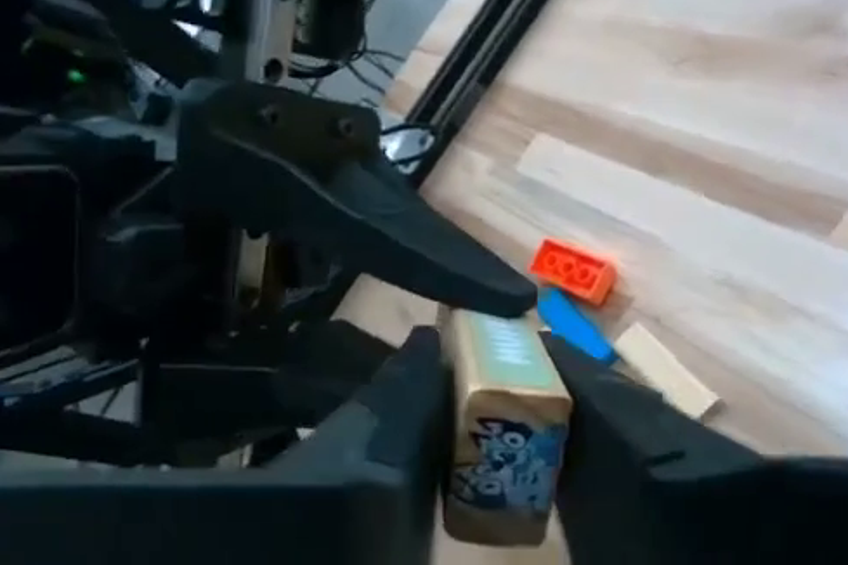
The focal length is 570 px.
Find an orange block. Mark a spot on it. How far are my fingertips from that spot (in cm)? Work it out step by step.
Where the fingertips would meet: pixel (492, 353), depth: about 10.9 cm
Orange block: pixel (567, 267), depth: about 42.3 cm
Ahead = object depth - fingertip depth = 42.3 - 10.9 = 31.4 cm
Right of the fingertips: about 8.7 cm
Down from the fingertips: about -1.1 cm
Distance = sqrt(ahead^2 + right^2 + down^2) = sqrt(31.4^2 + 8.7^2 + (-1.1)^2) = 32.6 cm
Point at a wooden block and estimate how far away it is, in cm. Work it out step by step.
Pixel: (514, 402)
Edge pixels: (456, 428), (567, 426)
Apparent span = sqrt((567 - 456)^2 + (428 - 426)^2) = 111 px
Physical span: about 1.6 cm
Depth = focal length * physical span / apparent span = 570 * 1.6 / 111 = 8.2 cm
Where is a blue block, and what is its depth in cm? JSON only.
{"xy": [574, 323], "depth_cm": 41.0}
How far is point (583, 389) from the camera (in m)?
0.08
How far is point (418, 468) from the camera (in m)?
0.07
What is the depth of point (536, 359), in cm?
9.1
